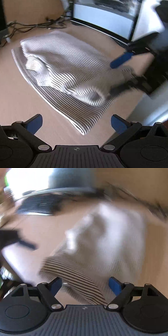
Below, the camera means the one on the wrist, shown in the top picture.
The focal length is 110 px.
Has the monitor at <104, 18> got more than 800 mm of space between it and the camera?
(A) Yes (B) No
B
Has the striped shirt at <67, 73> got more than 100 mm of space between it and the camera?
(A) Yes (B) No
A
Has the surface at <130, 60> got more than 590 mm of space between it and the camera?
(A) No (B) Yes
A
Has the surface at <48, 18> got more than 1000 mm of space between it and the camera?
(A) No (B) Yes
A
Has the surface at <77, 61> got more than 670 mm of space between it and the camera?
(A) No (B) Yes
A
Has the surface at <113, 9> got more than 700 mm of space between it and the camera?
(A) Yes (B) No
B
